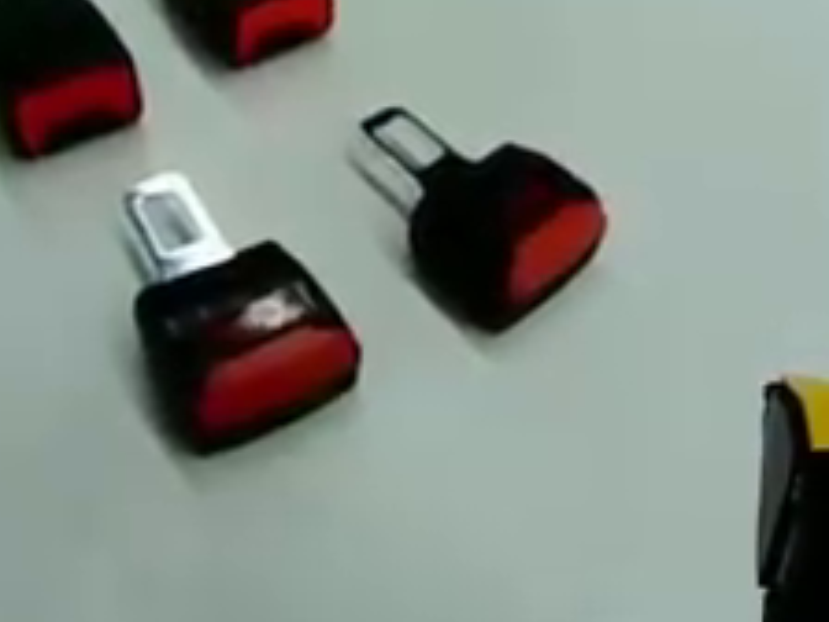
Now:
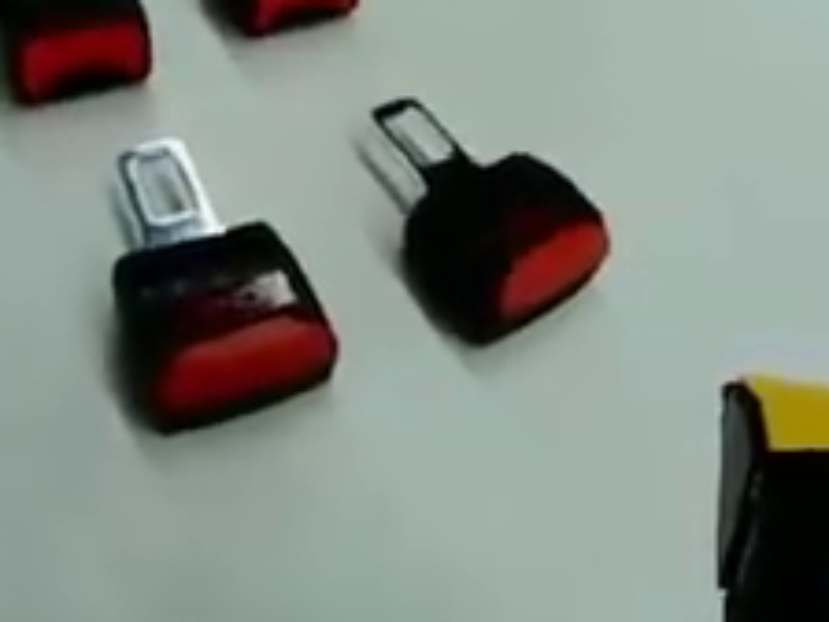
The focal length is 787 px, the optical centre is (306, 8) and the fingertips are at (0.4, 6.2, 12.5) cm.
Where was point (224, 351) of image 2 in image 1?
[251, 369]
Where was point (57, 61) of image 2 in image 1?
[50, 112]
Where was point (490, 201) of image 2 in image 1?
[486, 195]
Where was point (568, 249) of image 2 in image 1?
[567, 231]
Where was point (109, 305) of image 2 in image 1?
[134, 339]
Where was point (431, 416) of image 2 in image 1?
[454, 407]
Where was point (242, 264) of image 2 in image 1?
[257, 283]
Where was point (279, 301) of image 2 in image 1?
[296, 314]
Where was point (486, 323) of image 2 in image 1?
[498, 311]
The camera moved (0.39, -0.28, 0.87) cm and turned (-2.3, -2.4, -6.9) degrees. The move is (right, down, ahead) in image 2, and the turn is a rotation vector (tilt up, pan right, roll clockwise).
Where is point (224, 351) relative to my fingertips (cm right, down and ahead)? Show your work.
In image 1: (251, 369)
Lens distortion: noticeable, but triangulation still works here
Corrected for the turn = (251, 369) rotated by (2.3, 2.4, 6.9) degrees = (244, 323)
Parallax in y = 323 - 351 = -28 px
Pixels from centre = 323 - 8 = 315 px
Depth = (focal length * move down - pixels from centre * move ahead) / parallax = (787 * (-0.28) - 315 * 0.87) / (-28) = (-220.36 - 274.05) / (-28) = -494.41 / (-28) = 17.7 cm
Right of the camera ~ -2.0 cm
Down from the camera ~ 8.3 cm
From the fingertips = (right, down, depth) - fingertips = (-2.0, 8.3, 17.7) - (0.4, 6.2, 12.5) = (-2.4, 2.1, 5.2) cm
Between the fingers? no
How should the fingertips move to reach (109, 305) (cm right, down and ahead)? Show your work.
In image 1: (134, 339)
Lens distortion: too large to triangulate
Depth ~ 21.2 cm
Right of the camera ~ -5.7 cm
Down from the camera ~ 8.6 cm
From the fingertips = (right, down, depth) - fingertips = (-5.7, 8.6, 21.2) - (0.4, 6.2, 12.5) = (-6.1, 2.4, 8.7) cm
Between the fingers? no
